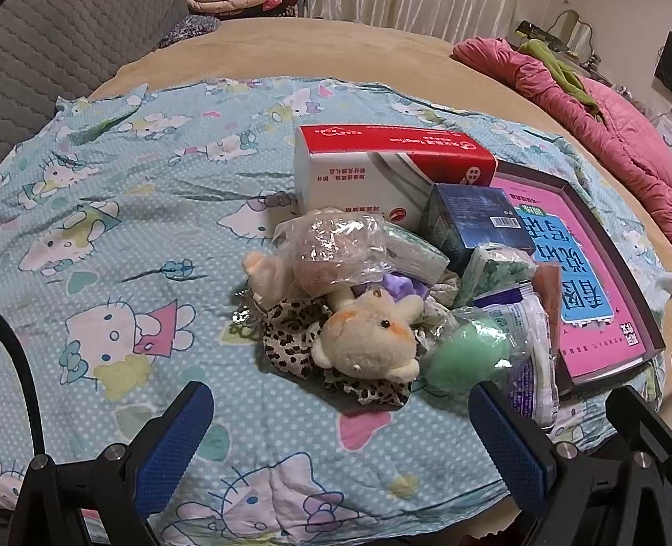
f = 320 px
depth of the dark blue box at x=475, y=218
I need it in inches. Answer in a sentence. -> Along the camera's viewing axis, the dark blue box at x=475, y=218 is 8.8 inches out.
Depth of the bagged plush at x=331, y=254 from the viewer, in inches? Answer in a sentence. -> The camera is separated from the bagged plush at x=331, y=254 by 7.2 inches.
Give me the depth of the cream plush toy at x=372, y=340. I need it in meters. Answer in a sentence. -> The cream plush toy at x=372, y=340 lies at roughly 0.165 meters from the camera.
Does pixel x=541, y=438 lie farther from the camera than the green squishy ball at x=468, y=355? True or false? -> false
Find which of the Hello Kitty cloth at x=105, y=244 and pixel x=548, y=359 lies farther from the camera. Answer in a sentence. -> Of the Hello Kitty cloth at x=105, y=244 and pixel x=548, y=359, the more distant from the viewpoint is the Hello Kitty cloth at x=105, y=244.
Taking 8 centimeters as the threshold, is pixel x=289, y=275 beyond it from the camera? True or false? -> true
